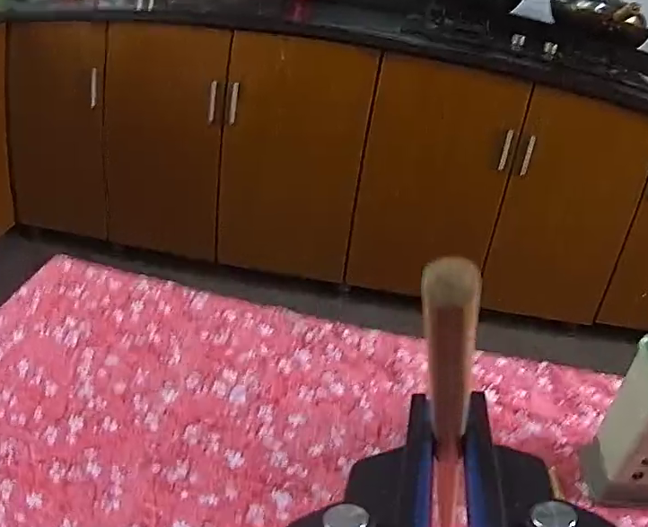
Q1. Compute the depth of point x=393, y=136 in camera coordinates.
A. 19 in B. 54 in C. 11 in D. 32 in
A1. B

Q2. Compute the depth of point x=638, y=478 in camera coordinates.
A. 25 in B. 12 in C. 54 in
A2. B

Q3. Compute the depth of the red blossom-print cloth at pixel x=91, y=454 in camera coordinates.
A. 3 in B. 6 in C. 12 in
A3. C

Q4. Compute the depth of point x=398, y=438 in camera coordinates.
A. 24 in B. 14 in
A4. B

Q5. Compute the depth of point x=142, y=468 in camera coordinates.
A. 18 in B. 12 in C. 8 in
A5. B

